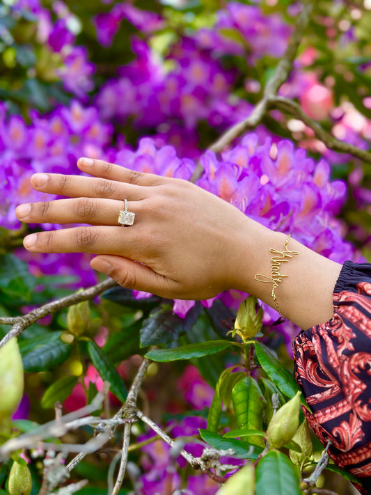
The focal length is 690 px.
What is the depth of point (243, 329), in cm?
51.3
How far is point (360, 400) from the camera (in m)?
0.448
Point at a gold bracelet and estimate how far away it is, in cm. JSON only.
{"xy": [276, 270], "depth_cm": 51.5}
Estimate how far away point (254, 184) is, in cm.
56.5
